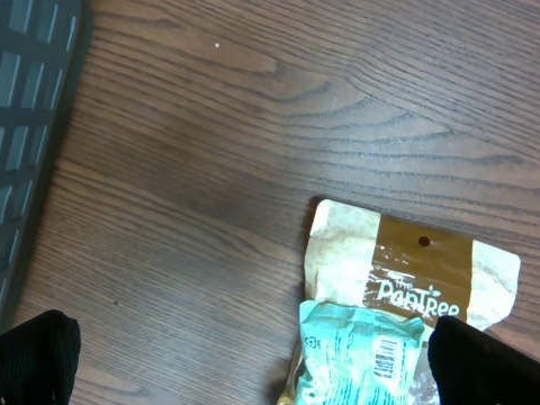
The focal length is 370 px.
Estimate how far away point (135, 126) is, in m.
0.27
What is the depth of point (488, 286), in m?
0.25
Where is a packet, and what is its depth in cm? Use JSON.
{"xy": [361, 347], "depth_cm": 23.5}
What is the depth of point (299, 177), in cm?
26.8
